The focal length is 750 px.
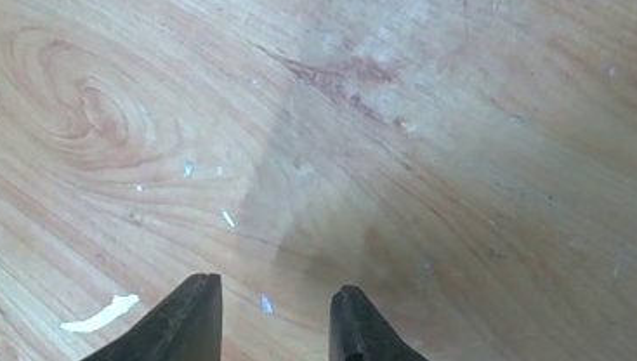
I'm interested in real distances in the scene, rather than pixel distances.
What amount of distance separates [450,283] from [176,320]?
55 mm

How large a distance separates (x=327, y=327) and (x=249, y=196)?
1.30 inches

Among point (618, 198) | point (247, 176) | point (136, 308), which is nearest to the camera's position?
point (618, 198)

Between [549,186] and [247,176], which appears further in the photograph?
[247,176]

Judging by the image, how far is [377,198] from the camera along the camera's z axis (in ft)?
0.48

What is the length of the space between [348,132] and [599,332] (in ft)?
0.19

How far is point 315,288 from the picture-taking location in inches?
6.27

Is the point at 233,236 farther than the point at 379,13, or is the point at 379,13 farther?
the point at 233,236

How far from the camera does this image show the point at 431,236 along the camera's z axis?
0.14 meters

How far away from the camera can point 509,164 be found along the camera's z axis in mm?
131

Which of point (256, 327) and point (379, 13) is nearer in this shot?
point (379, 13)

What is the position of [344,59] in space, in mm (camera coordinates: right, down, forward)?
(5, -22, 140)

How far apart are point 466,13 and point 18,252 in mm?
141

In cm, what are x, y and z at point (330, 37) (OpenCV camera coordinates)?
(0.2, -2.7, 14.0)

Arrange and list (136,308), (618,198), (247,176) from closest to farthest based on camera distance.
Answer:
(618,198) < (247,176) < (136,308)

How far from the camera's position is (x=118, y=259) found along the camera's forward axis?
185 mm

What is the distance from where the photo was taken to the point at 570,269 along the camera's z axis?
0.13 metres

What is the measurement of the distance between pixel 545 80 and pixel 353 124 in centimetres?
3.7

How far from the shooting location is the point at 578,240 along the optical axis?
0.13 meters

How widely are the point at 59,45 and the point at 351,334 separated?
4.10 inches

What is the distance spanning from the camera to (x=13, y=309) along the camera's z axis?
0.21 m

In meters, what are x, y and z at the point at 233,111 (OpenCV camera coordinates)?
(-0.018, -0.014, 0.155)

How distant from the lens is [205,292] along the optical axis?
0.465 ft
